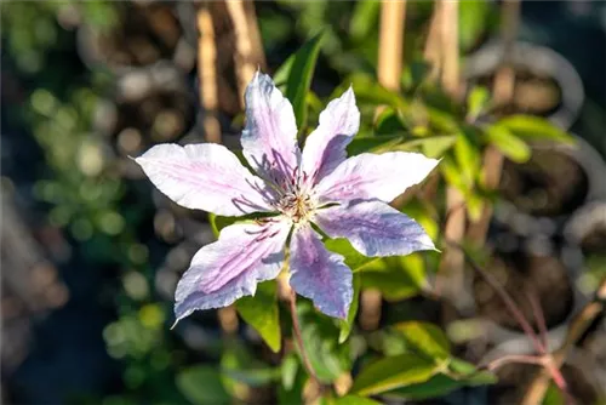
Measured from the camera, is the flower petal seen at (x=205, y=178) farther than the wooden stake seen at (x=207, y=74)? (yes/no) No
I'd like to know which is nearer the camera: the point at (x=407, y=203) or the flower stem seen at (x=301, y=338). The flower stem seen at (x=301, y=338)
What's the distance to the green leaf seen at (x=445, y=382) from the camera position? ~63.9 centimetres
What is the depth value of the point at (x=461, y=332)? ~94.2 centimetres
